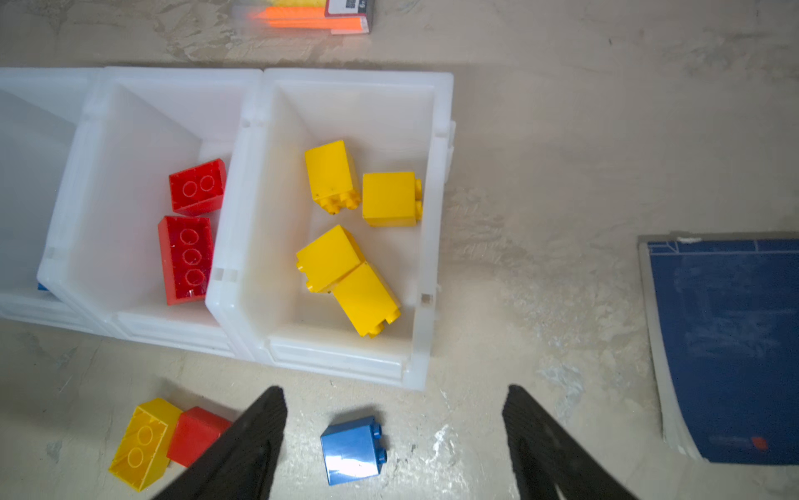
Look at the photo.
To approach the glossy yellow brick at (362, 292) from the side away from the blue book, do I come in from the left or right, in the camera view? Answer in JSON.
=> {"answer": "left"}
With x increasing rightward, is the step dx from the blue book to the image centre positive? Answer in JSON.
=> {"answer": "no"}
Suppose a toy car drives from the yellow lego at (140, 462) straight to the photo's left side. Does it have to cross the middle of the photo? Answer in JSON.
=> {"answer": "no"}
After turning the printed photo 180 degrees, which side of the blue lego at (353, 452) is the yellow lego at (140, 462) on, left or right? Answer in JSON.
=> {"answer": "right"}
